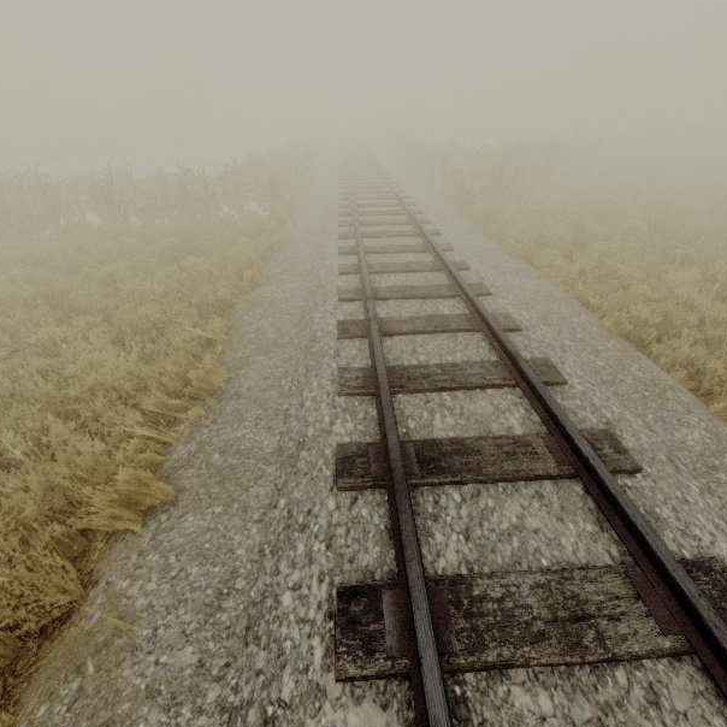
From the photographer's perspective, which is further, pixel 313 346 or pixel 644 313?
pixel 644 313

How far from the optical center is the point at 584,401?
3.95 meters

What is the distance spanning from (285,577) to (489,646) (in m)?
1.29

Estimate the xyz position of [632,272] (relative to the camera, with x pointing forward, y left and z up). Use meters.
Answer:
(7.59, -5.35, 1.81)

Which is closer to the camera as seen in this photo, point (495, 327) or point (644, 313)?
point (495, 327)

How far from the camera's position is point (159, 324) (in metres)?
6.51

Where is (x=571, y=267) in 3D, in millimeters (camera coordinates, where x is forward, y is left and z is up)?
(7538, -4100, 1893)

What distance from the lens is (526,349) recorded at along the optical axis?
4.80 m

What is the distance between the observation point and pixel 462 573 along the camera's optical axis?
2512 mm

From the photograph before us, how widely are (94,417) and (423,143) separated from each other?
28573 millimetres

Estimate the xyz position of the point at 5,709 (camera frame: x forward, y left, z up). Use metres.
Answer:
(2.51, 2.29, -2.21)

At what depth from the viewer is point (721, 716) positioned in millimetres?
1898

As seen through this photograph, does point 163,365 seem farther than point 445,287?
No

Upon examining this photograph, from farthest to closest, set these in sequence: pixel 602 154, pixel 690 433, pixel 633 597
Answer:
pixel 602 154, pixel 690 433, pixel 633 597

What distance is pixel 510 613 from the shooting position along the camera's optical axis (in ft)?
7.41

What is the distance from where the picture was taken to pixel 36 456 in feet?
13.7

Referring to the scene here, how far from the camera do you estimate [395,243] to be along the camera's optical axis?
8.83 metres

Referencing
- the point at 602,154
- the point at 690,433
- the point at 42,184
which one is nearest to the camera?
the point at 690,433

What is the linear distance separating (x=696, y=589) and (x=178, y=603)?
3.12m

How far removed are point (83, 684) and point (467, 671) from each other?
2.19 metres

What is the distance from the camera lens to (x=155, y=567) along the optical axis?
110 inches
